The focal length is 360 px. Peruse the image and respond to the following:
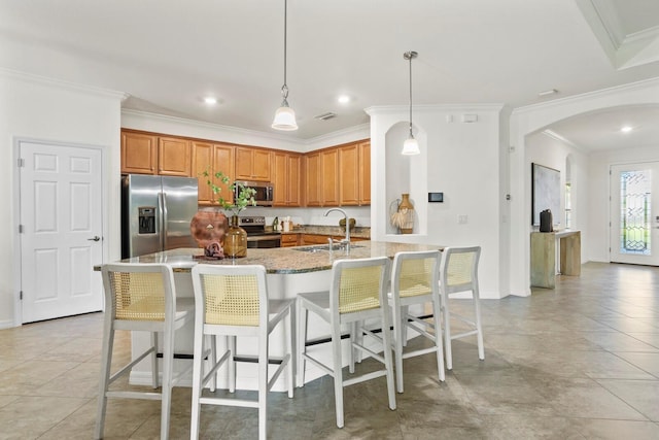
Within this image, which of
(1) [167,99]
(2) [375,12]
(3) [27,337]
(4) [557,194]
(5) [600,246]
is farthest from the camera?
(5) [600,246]

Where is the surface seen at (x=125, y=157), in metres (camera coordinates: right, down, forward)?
(-2.67, -0.82, 4.72)

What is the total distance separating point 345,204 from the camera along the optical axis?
5.80 meters

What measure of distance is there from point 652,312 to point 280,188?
531 cm

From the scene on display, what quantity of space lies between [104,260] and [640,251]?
394 inches

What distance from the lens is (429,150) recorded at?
15.9 feet

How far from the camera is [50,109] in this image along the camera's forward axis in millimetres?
3857

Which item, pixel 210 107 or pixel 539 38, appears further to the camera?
pixel 210 107

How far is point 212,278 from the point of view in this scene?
5.90ft

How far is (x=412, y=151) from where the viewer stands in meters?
3.49

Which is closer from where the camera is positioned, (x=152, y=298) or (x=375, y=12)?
(x=152, y=298)

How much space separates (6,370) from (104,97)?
2.94 m

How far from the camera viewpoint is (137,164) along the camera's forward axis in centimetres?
481

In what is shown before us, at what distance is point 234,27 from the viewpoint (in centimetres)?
275

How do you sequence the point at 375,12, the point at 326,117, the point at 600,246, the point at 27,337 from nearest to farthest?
the point at 375,12
the point at 27,337
the point at 326,117
the point at 600,246

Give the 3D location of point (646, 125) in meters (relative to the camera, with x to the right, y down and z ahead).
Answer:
(5.21, -1.56, 5.94)

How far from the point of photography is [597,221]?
327 inches

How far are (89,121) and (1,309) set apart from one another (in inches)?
84.6

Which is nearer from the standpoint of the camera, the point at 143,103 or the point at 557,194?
the point at 143,103

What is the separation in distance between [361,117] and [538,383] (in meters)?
3.95

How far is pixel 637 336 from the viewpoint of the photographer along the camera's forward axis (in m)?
3.38

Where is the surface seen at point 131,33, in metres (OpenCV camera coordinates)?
(-1.56, -1.47, 2.84)

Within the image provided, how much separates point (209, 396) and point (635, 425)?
2.47 metres
